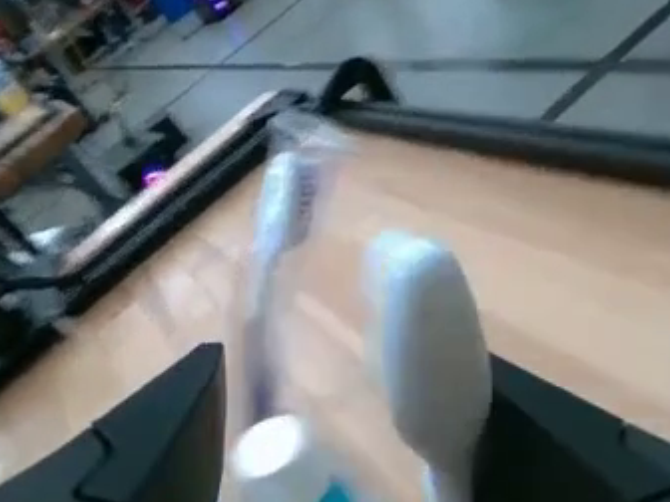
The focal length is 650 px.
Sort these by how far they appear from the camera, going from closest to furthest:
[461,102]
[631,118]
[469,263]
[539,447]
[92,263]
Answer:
[539,447] < [469,263] < [92,263] < [631,118] < [461,102]

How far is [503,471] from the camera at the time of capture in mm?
86

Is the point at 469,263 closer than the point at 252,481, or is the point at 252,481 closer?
the point at 252,481

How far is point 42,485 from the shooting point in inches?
2.30

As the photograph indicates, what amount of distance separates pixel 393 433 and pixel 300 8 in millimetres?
5059

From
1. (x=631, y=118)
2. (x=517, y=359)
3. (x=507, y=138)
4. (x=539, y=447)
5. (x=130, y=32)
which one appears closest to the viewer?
(x=539, y=447)

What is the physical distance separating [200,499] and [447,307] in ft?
0.134

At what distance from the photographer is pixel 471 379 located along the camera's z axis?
8.8cm

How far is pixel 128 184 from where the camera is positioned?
2.469 metres

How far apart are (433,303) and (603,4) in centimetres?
273.8

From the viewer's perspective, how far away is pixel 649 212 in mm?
317

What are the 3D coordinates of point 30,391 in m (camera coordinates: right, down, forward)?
(-0.261, 0.120, 0.531)

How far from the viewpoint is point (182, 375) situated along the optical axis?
0.088m

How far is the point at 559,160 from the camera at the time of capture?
0.376 metres

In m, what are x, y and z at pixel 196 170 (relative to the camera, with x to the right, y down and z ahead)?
(-0.146, -0.084, 0.668)

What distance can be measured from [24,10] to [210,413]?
5.507 meters

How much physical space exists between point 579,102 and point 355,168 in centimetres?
176.4

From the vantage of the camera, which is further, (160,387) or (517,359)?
(517,359)

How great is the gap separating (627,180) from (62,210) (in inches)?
120.15

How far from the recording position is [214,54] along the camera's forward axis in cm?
503.7

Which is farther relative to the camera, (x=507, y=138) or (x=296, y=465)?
(x=507, y=138)

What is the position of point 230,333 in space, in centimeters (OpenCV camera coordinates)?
(-7.2, 5.6, 43.4)

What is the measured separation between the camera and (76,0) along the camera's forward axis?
16.372 feet
